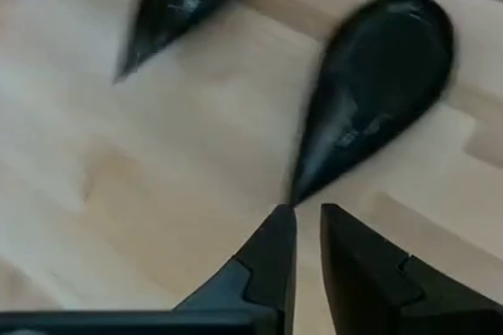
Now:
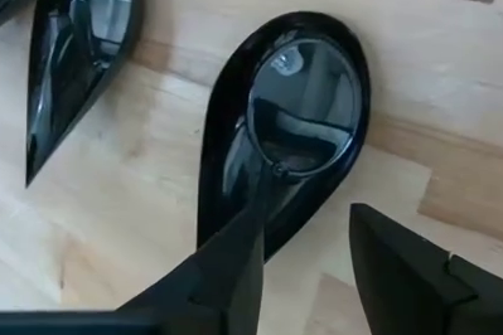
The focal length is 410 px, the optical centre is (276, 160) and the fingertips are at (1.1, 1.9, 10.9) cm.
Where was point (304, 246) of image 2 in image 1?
[365, 172]
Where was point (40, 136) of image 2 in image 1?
[138, 43]
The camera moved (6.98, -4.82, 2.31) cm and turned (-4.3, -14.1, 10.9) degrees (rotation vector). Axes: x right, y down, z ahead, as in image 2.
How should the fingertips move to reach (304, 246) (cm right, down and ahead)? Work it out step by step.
Match in image 1: (365, 172)
Lens distortion: small
Without the rotation = (365, 172) rotated by (4.3, 14.1, -10.9) degrees = (476, 112)
Disparity in x = 476 - 304 = 172 px
Pixels from centre = 476 - 276 = 200 px
Depth = (focal length * move right - pixels from centre * move ahead) / disparity = (410 * 6.98 - 200 * 2.31) / 172 = (2861.8 - 462) / 172 = 2399.8 / 172 = 14.0 cm
Right of the camera = (x - centre x) * depth / focal length = (304 - 276) * 14.0 / 410 = 1.0 cm
Down from the camera = (y - centre y) * depth / focal length = (246 - 160) * 14.0 / 410 = 2.9 cm
From the fingertips = (right, down, depth) - fingertips = (1.0, 2.9, 14.0) - (1.1, 1.9, 10.9) = (-0.1, 1.0, 3.1) cm
Would the fingertips close on that exact spot? no
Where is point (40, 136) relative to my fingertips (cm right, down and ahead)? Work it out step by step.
Match in image 1: (138, 43)
Lens distortion: small
Without the rotation = (138, 43) rotated by (4.3, 14.1, -10.9) degrees = (220, 35)
Disparity in x = 220 - 40 = 180 px
Pixels from centre = 220 - 276 = -56 px
Depth = (focal length * move right - pixels from centre * move ahead) / disparity = (410 * 6.98 - (-56) * 2.31) / 180 = (2861.8 - (-129.36)) / 180 = 2991.16 / 180 = 16.6 cm
Right of the camera = (x - centre x) * depth / focal length = (40 - 276) * 16.6 / 410 = -9.6 cm
Down from the camera = (y - centre y) * depth / focal length = (136 - 160) * 16.6 / 410 = -1.0 cm
From the fingertips = (right, down, depth) - fingertips = (-9.6, -1.0, 16.6) - (1.1, 1.9, 10.9) = (-10.7, -2.9, 5.7) cm
Would the fingertips close on that exact spot? no
